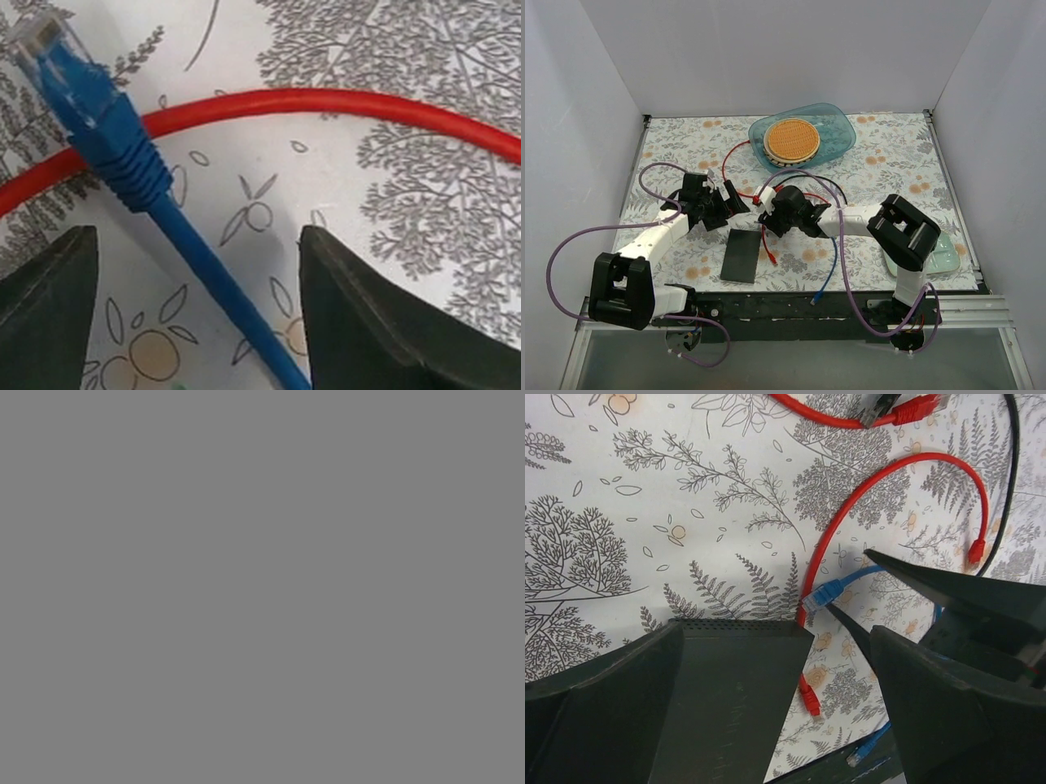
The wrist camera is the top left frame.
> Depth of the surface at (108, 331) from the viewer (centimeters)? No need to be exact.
The camera is 16 centimeters from the surface at (108, 331).
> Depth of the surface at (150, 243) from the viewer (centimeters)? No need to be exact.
The camera is 16 centimeters from the surface at (150, 243).
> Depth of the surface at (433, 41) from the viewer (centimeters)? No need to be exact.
The camera is 17 centimeters from the surface at (433, 41).
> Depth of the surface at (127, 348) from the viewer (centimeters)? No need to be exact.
The camera is 16 centimeters from the surface at (127, 348).
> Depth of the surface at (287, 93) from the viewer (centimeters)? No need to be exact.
The camera is 16 centimeters from the surface at (287, 93).
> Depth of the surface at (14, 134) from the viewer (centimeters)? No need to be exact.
The camera is 15 centimeters from the surface at (14, 134).
